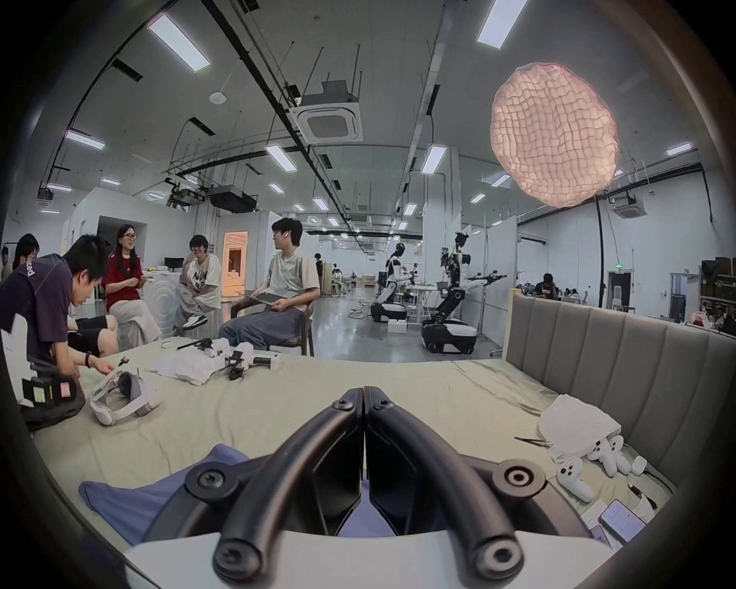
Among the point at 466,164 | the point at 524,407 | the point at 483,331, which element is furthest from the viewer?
the point at 466,164

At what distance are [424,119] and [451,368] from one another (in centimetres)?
466.5

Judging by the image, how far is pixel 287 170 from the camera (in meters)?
4.435

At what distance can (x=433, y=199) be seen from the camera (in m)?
5.725

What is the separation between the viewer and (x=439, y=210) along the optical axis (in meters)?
5.731

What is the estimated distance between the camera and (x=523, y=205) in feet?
20.563

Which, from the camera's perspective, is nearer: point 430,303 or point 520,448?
point 520,448

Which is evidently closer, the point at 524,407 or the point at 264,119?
the point at 524,407

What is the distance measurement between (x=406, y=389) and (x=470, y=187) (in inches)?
289.62

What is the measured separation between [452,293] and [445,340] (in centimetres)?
59.4

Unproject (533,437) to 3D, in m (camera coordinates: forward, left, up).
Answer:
(0.397, -0.455, -0.391)

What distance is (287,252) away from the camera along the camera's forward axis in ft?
4.994

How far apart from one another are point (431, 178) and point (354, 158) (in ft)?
8.248

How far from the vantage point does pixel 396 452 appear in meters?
0.067

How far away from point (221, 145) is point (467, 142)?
6.915 metres

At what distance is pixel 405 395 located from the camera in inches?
27.78

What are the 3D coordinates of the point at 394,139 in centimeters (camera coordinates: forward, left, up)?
(505.2, -72.3, 435.6)

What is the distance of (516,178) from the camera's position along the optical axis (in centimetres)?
102.3

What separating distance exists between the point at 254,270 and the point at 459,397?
729.3cm

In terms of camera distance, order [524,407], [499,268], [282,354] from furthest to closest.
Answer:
[499,268] → [282,354] → [524,407]

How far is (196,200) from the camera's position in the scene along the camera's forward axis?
17.863 ft

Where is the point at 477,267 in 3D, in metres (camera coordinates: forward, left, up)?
(3.496, -1.910, 0.480)

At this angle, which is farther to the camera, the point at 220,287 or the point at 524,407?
the point at 220,287
